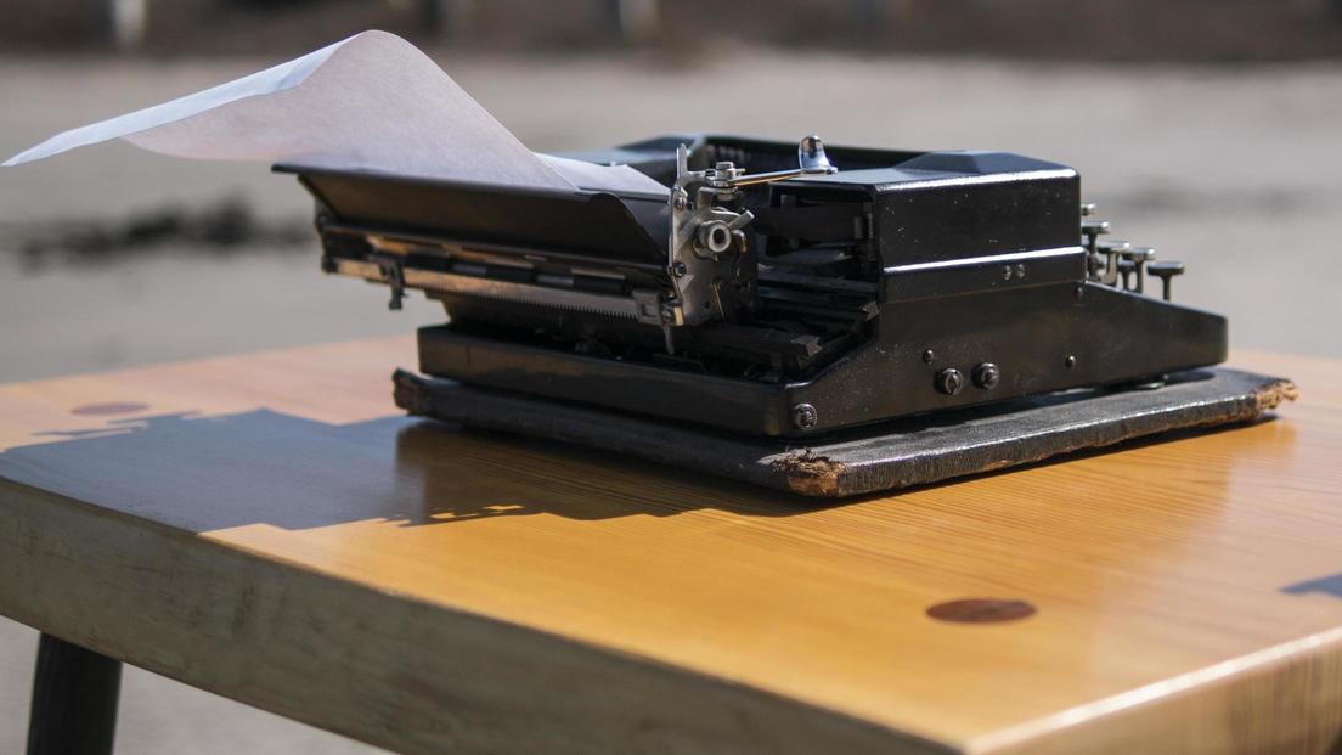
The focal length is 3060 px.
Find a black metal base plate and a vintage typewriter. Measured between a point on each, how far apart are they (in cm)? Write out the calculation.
Black metal base plate: pixel (864, 445), depth ~ 128.8 cm
Vintage typewriter: pixel (789, 314), depth ~ 132.6 cm
Offset across the image ~ 6.1 cm
Depth offset = 132.6 - 128.8 = 3.8 cm
Total distance = sqrt(offset across the image**2 + depth offset**2) = sqrt(6.1**2 + 3.8**2) = 7.2 cm
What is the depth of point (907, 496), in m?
1.28
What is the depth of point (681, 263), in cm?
128.3
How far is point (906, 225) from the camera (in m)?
1.28
